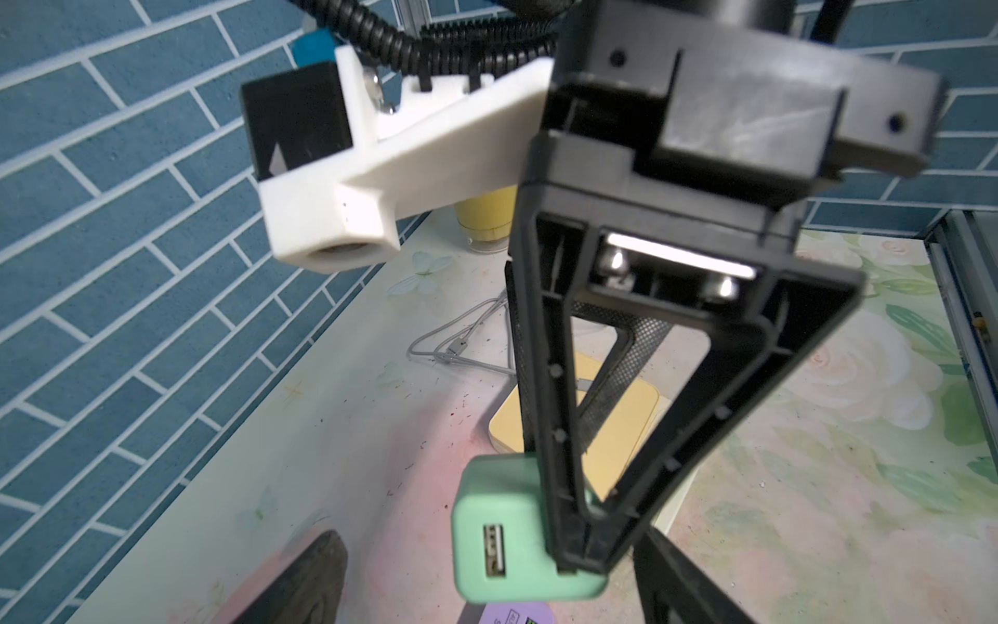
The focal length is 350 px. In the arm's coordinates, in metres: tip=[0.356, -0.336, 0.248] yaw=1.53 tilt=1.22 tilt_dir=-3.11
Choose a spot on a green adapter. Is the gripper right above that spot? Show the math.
Green adapter: pixel (504, 564)
Going straight down, the gripper lands at: (493, 540)
Offset right in the image: about 0.002 m
Offset up in the image: about -0.005 m
Image right, in the arm's axes = (cos(yaw), sin(yaw)) = (cos(1.53), sin(1.53)) = (0.041, 0.999)
Image up, in the arm's axes = (-sin(yaw), cos(yaw)) = (-0.999, 0.041)
Move = offset right * image right + offset up * image up = 0.002 * (0.041, 0.999) + (-0.005) * (-0.999, 0.041) = (0.005, 0.002) m
Target = tip + move = (0.356, -0.336) + (0.005, 0.002) = (0.361, -0.334) m
Length of the move = sqrt(0.005^2 + 0.002^2) = 0.005 m
Lined up (within 0.02 m)? 0.005 < 0.02, so yes
